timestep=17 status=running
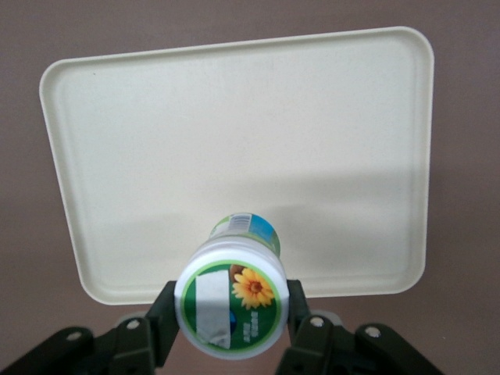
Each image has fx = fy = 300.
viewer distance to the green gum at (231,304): 137 mm
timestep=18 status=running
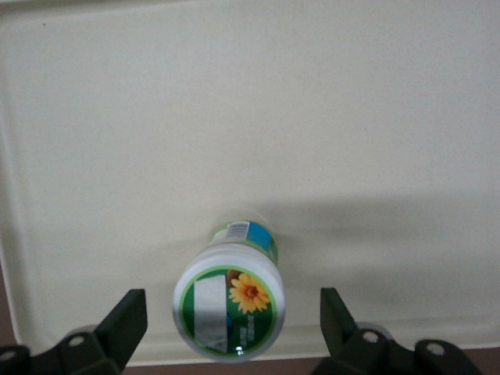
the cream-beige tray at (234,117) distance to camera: 213 mm
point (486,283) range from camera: 218 mm
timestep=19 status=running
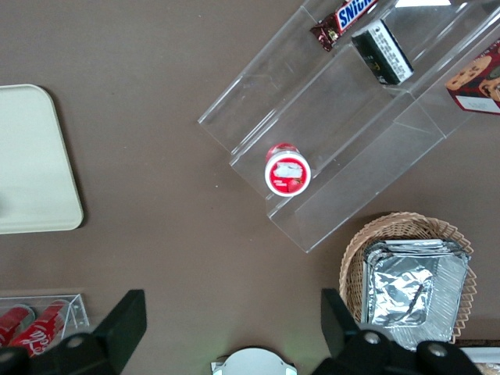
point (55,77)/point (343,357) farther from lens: Point (55,77)
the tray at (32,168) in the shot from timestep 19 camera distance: 546 mm
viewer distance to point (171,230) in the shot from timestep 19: 582 mm
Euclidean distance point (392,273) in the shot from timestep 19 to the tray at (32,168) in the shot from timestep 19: 678 mm
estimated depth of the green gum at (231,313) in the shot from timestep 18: 144 mm
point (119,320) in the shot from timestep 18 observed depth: 111 mm
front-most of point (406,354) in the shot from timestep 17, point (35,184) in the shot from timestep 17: Point (406,354) in the shot from timestep 17
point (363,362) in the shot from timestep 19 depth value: 84 mm
